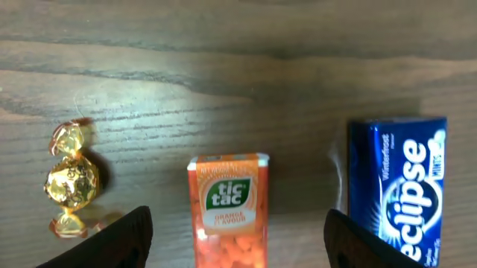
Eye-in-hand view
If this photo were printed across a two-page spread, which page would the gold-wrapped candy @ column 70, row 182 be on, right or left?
Left
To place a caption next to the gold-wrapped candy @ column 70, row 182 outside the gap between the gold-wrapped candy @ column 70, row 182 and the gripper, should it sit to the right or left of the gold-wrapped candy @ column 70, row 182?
Left
